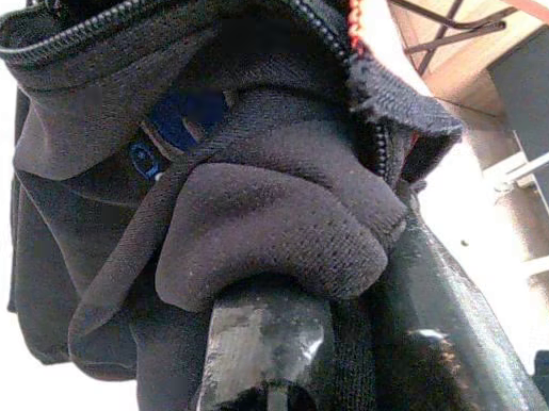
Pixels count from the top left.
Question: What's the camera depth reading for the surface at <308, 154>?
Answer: 0.064 m.

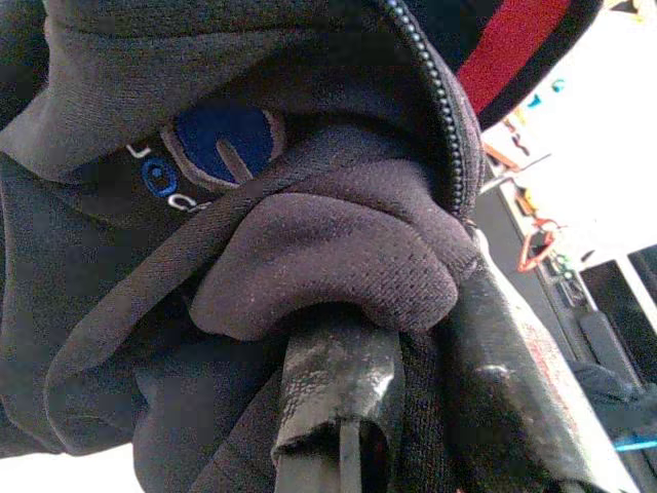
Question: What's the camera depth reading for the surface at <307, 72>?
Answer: 0.068 m.

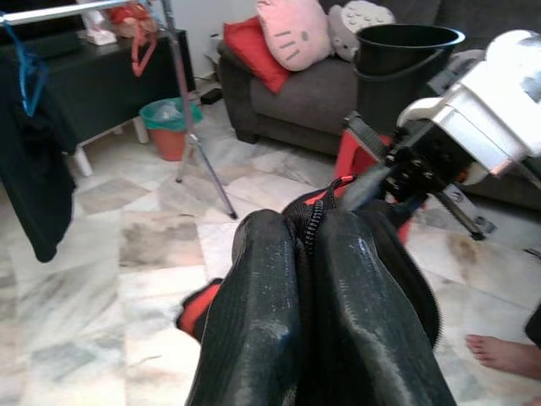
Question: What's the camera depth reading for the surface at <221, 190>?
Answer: 1.242 m.

